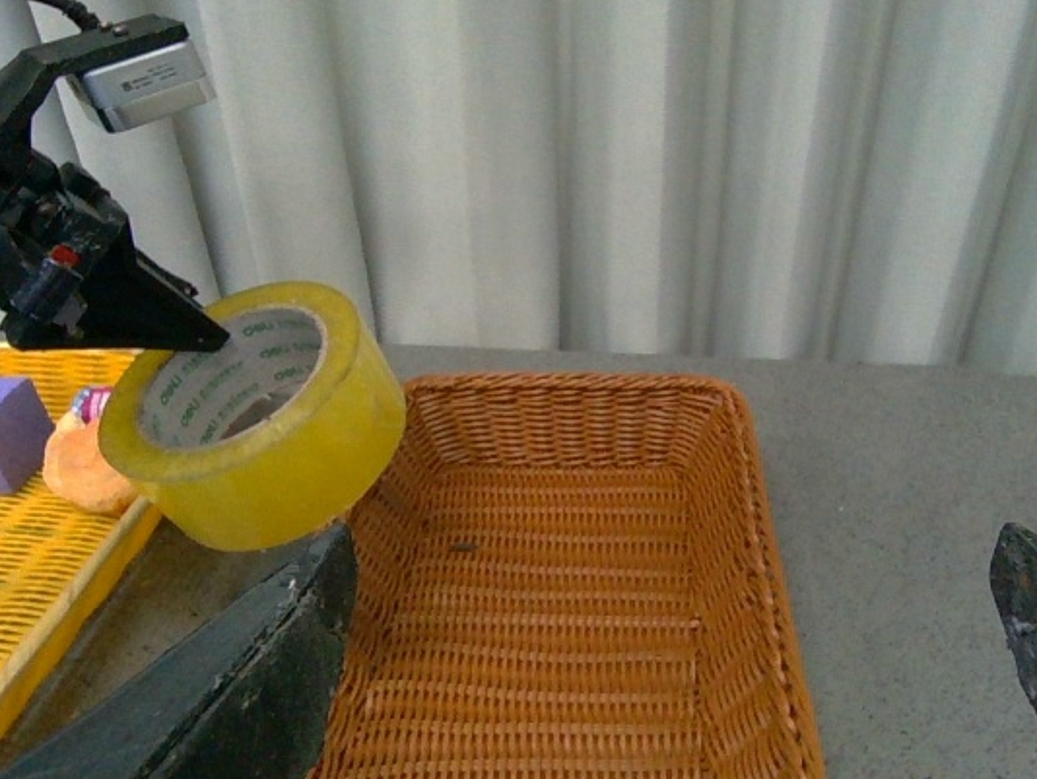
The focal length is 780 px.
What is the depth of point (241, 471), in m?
0.281
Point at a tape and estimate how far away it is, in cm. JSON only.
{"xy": [259, 438], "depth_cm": 28.3}
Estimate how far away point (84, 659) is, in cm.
42.1
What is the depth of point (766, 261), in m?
0.677
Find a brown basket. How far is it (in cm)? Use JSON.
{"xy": [575, 653], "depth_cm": 41.0}
